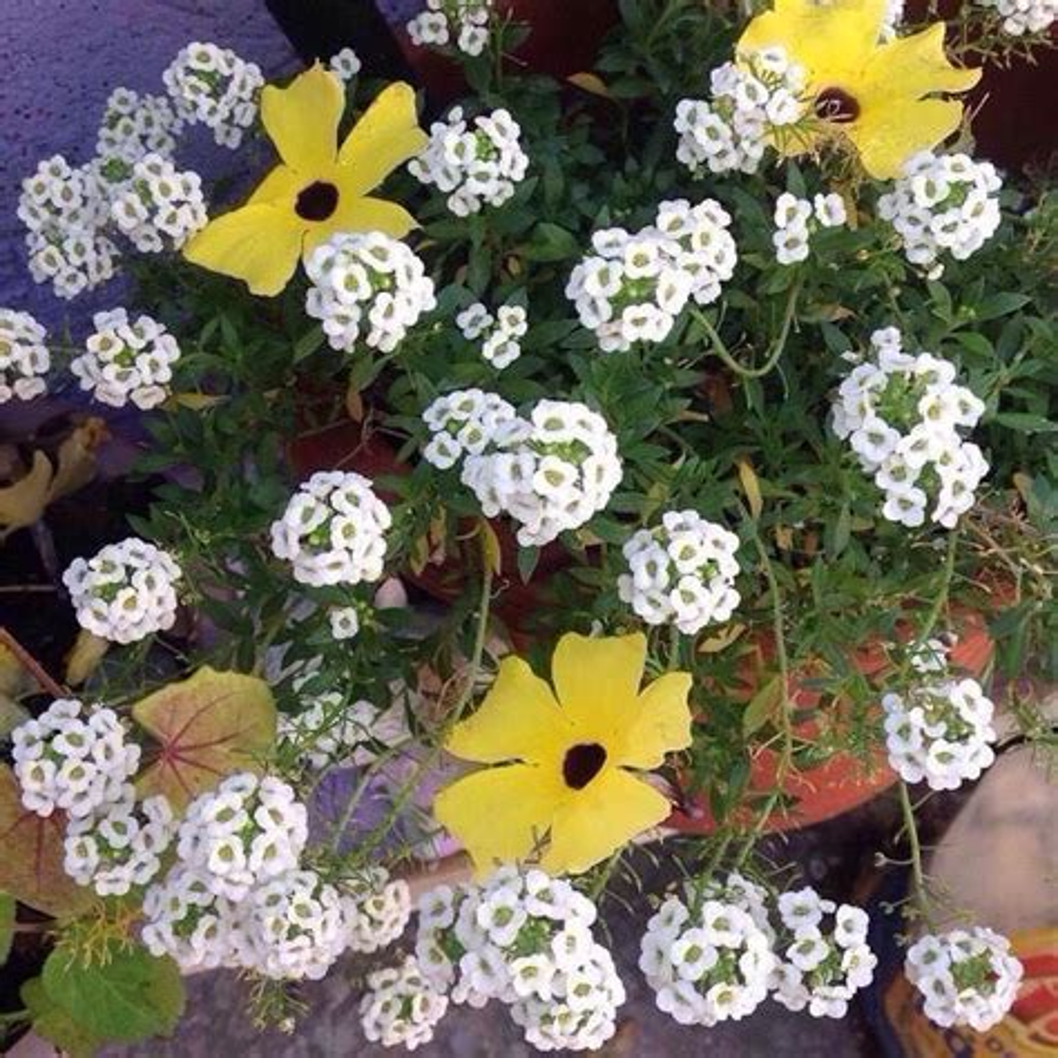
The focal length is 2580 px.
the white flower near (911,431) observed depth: 43.6 cm
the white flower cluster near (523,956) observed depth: 42.0 cm
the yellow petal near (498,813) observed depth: 46.7 cm
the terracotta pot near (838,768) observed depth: 55.0 cm
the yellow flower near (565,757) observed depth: 46.9 cm
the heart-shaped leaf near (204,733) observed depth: 47.6 cm
